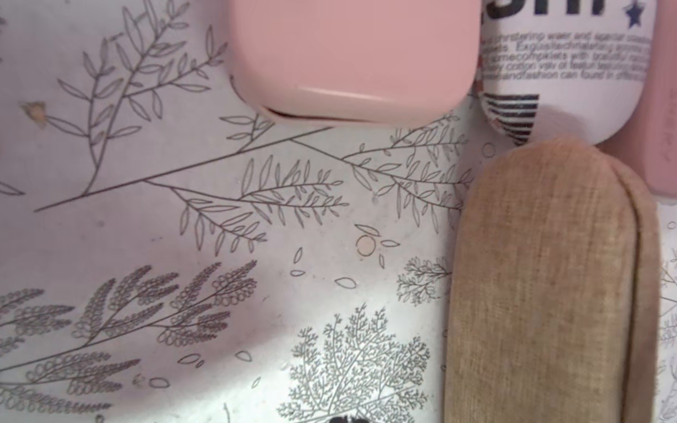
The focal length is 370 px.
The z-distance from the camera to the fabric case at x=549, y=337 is 10.6 centimeters.
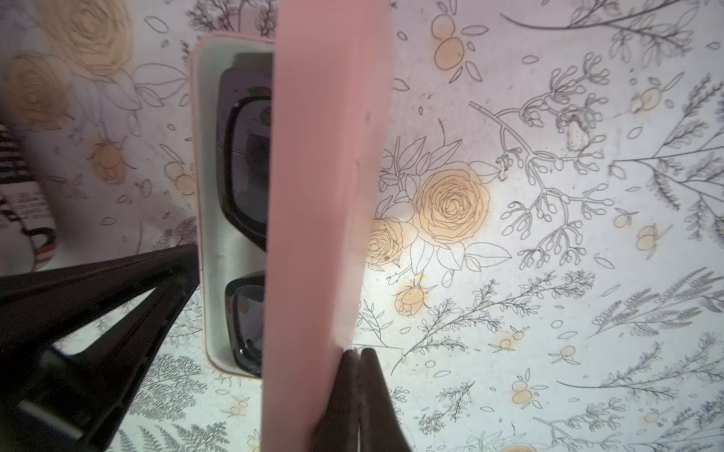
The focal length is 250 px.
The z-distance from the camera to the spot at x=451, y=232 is 15.0 centimeters.
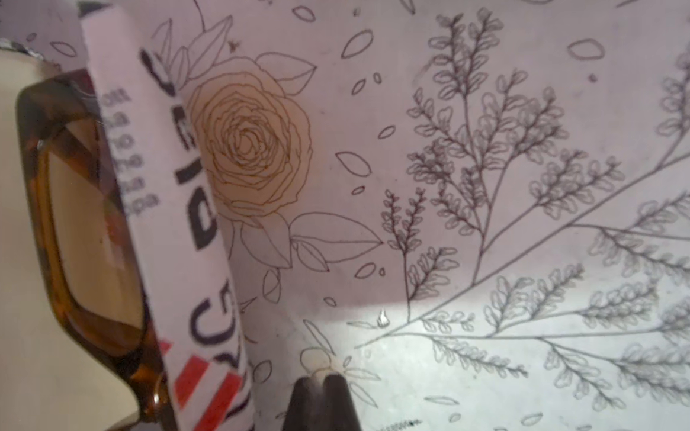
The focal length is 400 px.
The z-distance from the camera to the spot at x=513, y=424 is 12.7 centimeters.
